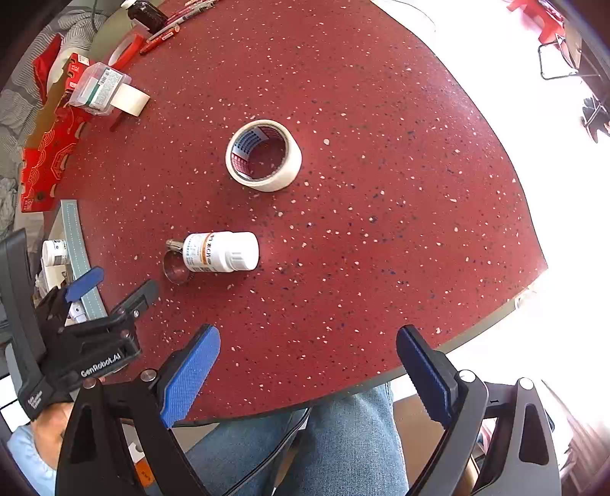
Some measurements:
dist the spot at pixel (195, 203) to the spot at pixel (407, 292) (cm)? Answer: about 20.2 cm
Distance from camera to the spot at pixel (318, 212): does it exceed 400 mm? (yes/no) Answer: no
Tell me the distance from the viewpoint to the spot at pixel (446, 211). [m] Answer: about 0.160 m
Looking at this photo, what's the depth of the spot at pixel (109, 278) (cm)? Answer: about 23.7 cm
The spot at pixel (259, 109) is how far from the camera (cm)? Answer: about 17.6 cm
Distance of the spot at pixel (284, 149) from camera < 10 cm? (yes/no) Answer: no
